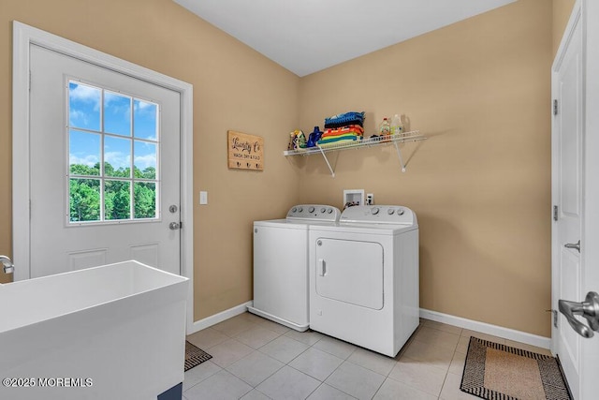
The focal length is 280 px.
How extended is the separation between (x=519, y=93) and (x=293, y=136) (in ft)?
6.69

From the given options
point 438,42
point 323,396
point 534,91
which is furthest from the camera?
point 438,42

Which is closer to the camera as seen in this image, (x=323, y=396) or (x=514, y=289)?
(x=323, y=396)

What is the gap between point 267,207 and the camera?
3000 mm

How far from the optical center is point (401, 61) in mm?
2670

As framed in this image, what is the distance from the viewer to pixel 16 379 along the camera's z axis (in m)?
0.52

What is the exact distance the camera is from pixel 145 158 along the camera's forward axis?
208 centimetres

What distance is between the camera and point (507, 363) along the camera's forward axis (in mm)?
1845

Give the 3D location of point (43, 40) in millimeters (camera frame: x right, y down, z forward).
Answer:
(-1424, -885, 1563)

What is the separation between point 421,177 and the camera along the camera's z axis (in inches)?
101

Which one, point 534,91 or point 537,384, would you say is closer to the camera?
point 537,384

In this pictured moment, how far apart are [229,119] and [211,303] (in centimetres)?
167

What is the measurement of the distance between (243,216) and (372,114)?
1648 mm

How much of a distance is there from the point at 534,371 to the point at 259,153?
8.84 ft

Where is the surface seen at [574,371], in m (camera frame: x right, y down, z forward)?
(1.46, 0.91, 1.50)

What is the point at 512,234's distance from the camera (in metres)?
2.16

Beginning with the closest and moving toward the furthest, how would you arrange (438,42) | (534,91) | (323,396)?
(323,396) < (534,91) < (438,42)

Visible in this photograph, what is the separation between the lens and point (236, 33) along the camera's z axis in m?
2.58

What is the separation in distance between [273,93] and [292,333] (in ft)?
7.90

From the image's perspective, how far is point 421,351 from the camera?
79.7 inches

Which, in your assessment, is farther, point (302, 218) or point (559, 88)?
point (302, 218)

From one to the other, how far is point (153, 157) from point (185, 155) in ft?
0.77

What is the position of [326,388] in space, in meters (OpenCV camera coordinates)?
(0.16, 1.11, 1.65)
